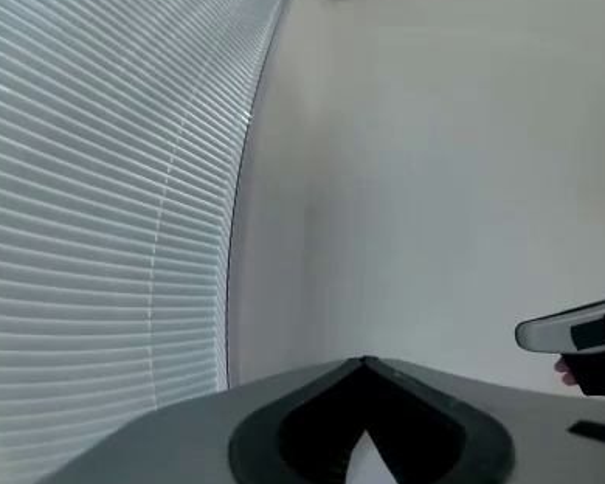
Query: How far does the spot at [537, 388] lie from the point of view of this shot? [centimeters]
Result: The camera sees the spot at [537, 388] at a depth of 31.7 cm.
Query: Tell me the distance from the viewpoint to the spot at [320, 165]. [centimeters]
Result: The spot at [320, 165] sits 78.9 cm from the camera.
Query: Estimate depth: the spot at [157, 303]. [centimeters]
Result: Relative to the camera, the spot at [157, 303] sits at a depth of 39.5 cm.
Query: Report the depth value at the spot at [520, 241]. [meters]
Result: Seen from the camera, the spot at [520, 241] lies at a depth of 0.414 m.
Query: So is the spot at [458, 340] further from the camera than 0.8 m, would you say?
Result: No
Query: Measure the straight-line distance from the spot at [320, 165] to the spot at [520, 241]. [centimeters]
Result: The spot at [520, 241] lies at a distance from the spot at [320, 165] of about 65.2 cm.
